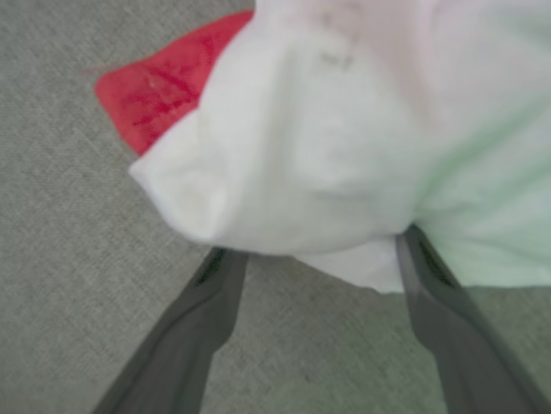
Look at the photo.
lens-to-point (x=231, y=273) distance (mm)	92
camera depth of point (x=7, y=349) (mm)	137
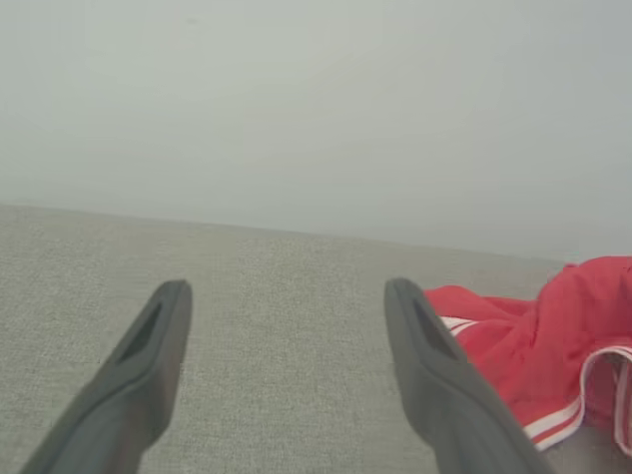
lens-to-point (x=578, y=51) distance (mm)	624
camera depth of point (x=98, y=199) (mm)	650
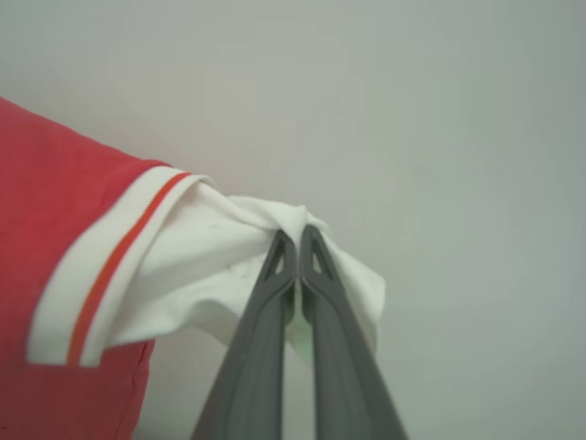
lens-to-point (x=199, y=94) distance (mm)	310
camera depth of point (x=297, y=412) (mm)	404
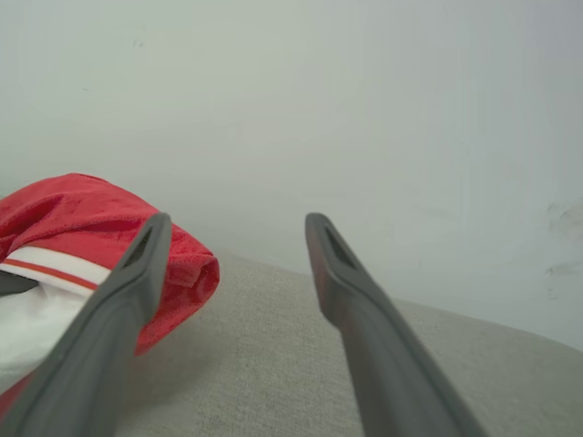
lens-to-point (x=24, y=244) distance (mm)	179
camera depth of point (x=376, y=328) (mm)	72
